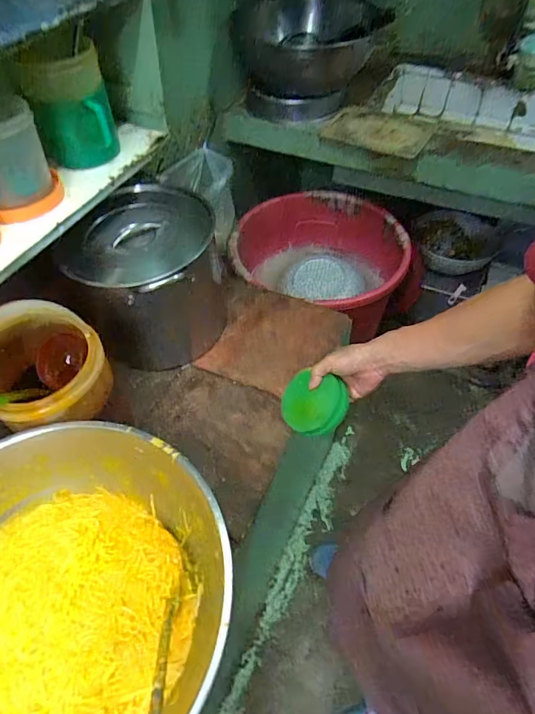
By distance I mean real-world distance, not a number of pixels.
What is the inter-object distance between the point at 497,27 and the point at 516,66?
115 mm

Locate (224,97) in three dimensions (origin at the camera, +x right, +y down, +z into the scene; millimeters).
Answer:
(-112, -671, 1158)

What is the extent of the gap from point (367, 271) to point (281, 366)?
0.529m

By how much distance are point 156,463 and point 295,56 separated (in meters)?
1.045

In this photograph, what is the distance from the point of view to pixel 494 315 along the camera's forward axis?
19.99 inches

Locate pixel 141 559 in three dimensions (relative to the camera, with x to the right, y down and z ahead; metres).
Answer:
(-0.180, 0.291, 0.642)

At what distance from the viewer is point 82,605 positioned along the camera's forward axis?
609 mm

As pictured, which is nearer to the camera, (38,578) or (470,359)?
(470,359)

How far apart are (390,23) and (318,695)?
5.587 feet

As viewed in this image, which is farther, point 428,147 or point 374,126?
point 374,126

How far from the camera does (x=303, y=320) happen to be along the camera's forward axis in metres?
1.043

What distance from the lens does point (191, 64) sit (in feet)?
3.004

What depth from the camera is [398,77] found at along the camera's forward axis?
132.1 centimetres

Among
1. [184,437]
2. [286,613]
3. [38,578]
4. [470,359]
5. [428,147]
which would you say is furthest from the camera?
[286,613]

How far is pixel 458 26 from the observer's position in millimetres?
1216

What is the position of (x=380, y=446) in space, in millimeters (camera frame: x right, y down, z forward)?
(370, 293, 1460)

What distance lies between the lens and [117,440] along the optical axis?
68.4 cm

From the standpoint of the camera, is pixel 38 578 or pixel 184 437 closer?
pixel 38 578

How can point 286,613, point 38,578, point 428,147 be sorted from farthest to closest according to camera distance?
point 286,613 → point 428,147 → point 38,578

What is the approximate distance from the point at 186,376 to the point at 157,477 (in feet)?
0.979

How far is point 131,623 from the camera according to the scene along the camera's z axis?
59.4 cm

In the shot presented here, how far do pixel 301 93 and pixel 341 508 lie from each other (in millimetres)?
1199

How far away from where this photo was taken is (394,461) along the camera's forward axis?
56.79 inches
